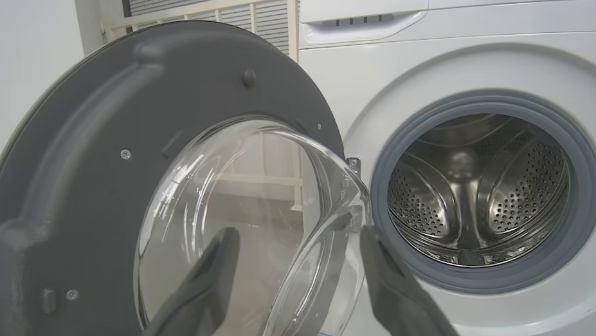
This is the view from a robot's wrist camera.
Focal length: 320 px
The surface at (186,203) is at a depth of 25.7 cm.
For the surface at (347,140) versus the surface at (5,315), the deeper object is the surface at (347,140).
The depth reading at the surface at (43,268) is 18.0 cm.
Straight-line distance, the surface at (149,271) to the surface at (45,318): 7.3 cm.
